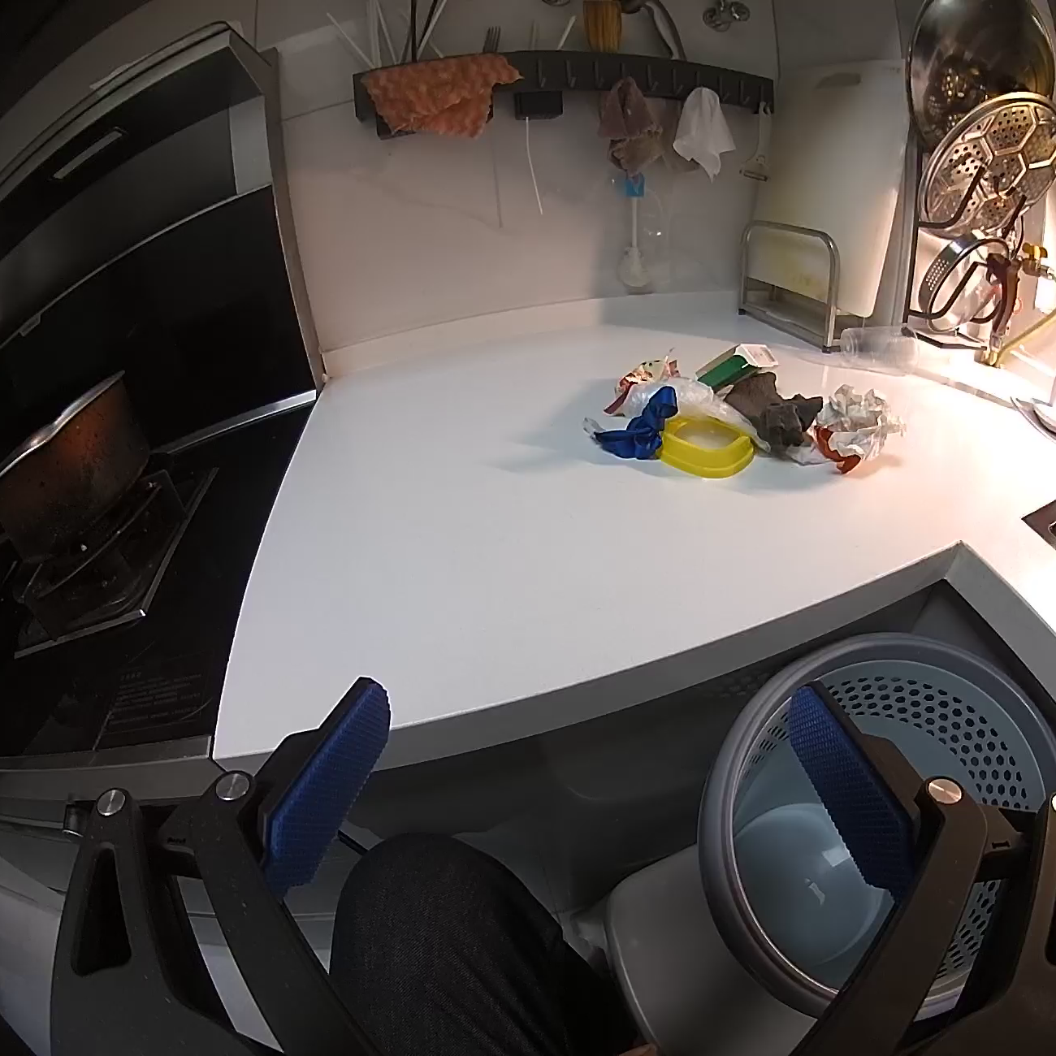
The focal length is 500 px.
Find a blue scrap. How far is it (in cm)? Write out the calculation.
Pixel: (637, 429)
Endpoints: (611, 454), (677, 409)
Span in pixels = sqrt((677 - 611)^2 + (454 - 409)^2) = 80 px
True span ≈ 6.2 cm
Depth = focal length * true span / span in pixels = 500 * 6.2 / 80 = 38.8 cm
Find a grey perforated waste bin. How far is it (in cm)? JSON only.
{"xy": [793, 867], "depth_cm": 39.0}
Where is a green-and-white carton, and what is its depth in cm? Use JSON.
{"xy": [737, 364], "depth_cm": 36.5}
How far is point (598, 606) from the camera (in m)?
0.263
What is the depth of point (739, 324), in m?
0.697
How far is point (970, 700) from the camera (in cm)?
28.3
